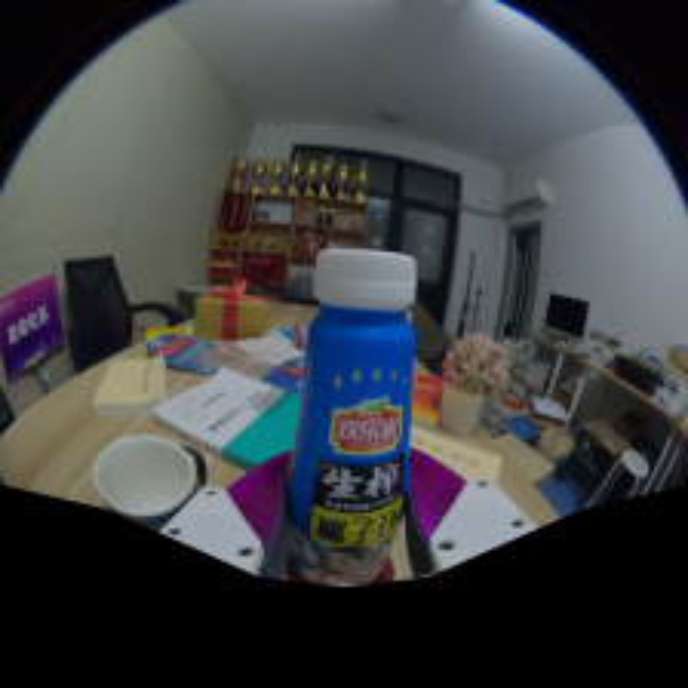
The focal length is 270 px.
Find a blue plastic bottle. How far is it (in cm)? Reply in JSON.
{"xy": [360, 400], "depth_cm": 8.9}
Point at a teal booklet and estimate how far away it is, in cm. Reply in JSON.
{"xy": [259, 422], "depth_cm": 35.3}
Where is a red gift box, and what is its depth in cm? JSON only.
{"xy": [225, 311], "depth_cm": 66.1}
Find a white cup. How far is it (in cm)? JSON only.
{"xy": [142, 474], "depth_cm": 13.9}
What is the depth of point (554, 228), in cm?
211.8
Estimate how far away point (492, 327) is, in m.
3.60
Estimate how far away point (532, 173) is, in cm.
225.4
